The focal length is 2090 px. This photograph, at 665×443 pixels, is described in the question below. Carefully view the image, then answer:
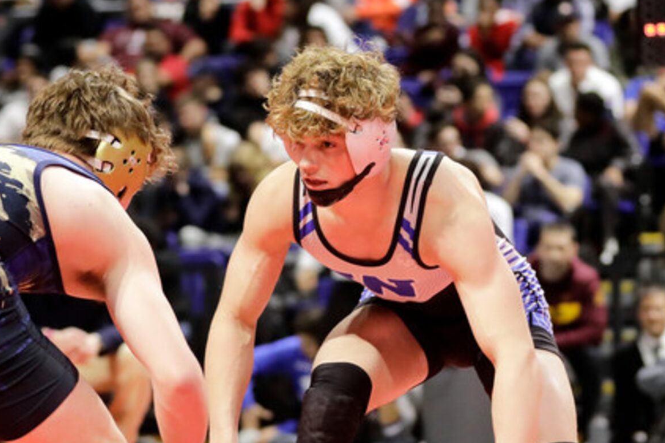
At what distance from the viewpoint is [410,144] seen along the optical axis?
1384cm

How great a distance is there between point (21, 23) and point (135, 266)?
561 inches

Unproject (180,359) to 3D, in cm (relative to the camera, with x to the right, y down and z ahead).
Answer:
(-31, 28, 428)

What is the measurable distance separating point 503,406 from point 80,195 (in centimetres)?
108

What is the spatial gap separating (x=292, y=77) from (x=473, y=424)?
660 cm

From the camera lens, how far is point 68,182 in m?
4.33

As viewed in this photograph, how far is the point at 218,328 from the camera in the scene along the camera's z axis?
16.3 ft

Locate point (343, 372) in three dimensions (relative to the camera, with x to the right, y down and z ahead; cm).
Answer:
(3, 37, 510)

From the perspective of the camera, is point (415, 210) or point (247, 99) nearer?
point (415, 210)

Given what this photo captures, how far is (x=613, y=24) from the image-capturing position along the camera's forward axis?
14.9 m

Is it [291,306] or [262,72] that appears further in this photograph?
[262,72]

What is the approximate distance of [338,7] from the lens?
54.3ft

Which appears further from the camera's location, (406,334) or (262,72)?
(262,72)

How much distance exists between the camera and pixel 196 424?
4.35 m

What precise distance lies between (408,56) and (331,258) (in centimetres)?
1043

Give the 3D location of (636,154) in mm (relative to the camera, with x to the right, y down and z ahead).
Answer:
(1957, -434, 13442)

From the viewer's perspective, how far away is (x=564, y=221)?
470 inches

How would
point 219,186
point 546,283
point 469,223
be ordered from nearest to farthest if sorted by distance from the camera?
1. point 469,223
2. point 546,283
3. point 219,186

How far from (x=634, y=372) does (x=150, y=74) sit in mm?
5623

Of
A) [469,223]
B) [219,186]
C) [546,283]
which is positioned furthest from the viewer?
[219,186]

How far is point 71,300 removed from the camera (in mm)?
9473

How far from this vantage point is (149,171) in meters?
4.77

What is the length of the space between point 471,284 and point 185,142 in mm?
10688
